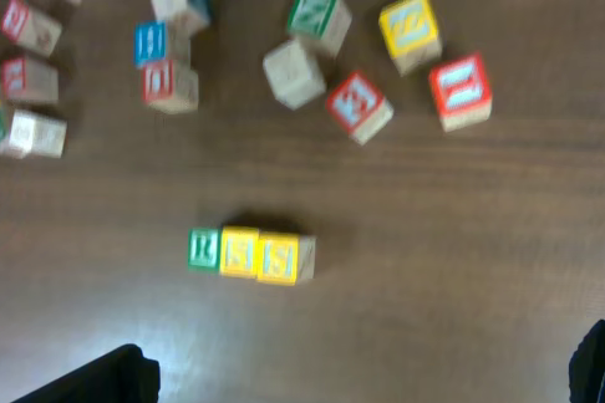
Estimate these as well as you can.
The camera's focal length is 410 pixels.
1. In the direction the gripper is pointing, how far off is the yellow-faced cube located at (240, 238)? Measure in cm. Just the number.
18.3
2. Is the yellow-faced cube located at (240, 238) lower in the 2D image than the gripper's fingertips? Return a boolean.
False
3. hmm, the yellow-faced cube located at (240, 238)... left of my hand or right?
left
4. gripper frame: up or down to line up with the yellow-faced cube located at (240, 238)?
down
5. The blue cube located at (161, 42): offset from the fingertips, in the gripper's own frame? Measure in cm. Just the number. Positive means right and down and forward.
-14.5, -6.9, 27.1
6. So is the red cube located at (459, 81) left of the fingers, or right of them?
right
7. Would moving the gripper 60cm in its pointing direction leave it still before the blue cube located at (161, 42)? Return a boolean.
False
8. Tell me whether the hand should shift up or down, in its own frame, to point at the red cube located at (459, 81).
up
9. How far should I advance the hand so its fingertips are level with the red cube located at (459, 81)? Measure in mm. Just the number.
182
